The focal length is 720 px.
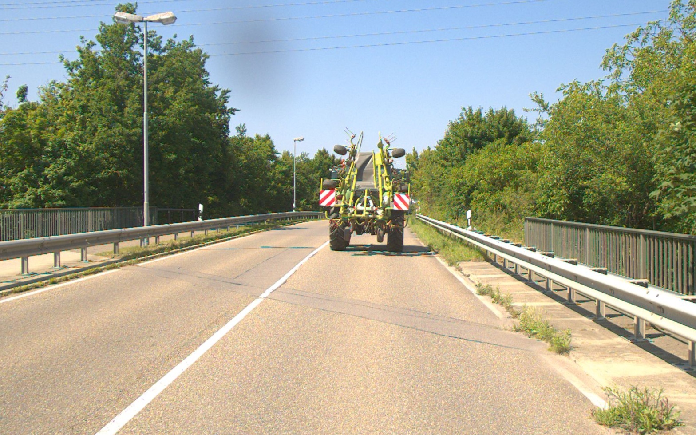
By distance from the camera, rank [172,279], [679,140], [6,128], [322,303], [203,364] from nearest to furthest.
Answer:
[203,364] → [679,140] → [322,303] → [172,279] → [6,128]

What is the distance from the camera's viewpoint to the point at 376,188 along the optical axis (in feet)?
64.4

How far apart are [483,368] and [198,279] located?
8.29 m

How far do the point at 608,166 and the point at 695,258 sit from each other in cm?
594

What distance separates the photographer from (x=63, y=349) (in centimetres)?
744

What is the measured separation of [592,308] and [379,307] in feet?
9.75

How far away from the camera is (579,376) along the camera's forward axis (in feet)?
20.4

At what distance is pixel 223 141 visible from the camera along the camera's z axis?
51.3 metres

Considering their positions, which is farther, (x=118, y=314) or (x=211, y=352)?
(x=118, y=314)

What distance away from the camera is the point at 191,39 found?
3592 cm

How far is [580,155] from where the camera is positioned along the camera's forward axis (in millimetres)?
15745

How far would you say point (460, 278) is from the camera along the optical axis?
14.6 meters

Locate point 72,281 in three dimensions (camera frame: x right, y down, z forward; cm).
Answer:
(-498, 110, 1329)

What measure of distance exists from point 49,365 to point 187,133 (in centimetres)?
3017

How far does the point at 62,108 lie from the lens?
35060 millimetres

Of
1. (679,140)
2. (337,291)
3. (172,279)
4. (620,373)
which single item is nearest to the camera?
(620,373)

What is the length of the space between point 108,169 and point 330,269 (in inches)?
715

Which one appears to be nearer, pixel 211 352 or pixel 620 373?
pixel 620 373

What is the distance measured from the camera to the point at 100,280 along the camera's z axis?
1339 cm

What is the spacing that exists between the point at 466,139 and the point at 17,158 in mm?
22723

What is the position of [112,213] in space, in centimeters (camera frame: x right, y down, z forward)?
(-943, -18, 2925)

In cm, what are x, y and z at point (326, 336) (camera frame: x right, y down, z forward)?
(-23, 128, 814)

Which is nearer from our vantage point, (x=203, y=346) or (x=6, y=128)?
(x=203, y=346)
